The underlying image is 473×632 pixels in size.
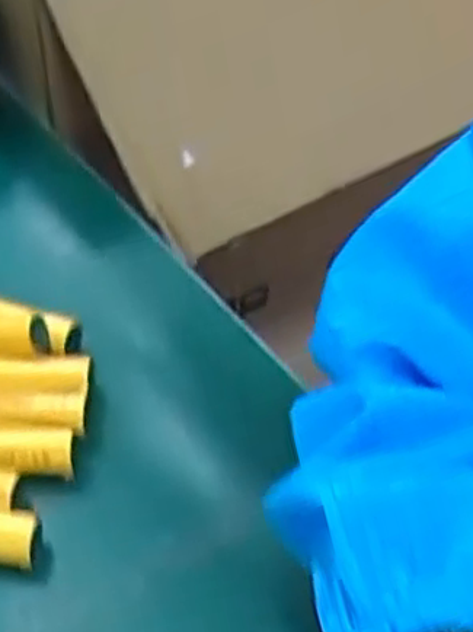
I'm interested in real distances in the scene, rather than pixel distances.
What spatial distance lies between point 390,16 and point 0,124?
1.040 feet

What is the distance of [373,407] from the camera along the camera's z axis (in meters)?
0.331

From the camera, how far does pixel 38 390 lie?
0.459 metres

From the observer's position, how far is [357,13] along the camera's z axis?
2.466ft

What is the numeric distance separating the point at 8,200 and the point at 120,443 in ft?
0.871

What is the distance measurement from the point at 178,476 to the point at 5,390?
0.316 ft

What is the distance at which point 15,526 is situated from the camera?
403mm

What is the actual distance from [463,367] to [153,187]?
48.5cm

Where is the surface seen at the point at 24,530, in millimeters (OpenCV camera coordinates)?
(-93, 94, 402)

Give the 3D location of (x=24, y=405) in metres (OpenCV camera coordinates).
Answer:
(-0.104, 0.044, 0.454)

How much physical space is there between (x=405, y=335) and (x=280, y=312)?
0.555m

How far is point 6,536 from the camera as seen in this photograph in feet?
1.319

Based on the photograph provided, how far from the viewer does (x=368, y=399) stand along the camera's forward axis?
0.332 meters

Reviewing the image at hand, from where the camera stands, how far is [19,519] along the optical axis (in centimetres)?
40.5

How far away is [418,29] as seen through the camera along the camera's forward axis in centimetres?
78.3

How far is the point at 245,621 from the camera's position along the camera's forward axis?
0.386 m

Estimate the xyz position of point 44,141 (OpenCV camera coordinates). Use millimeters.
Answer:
(-133, -119, 659)
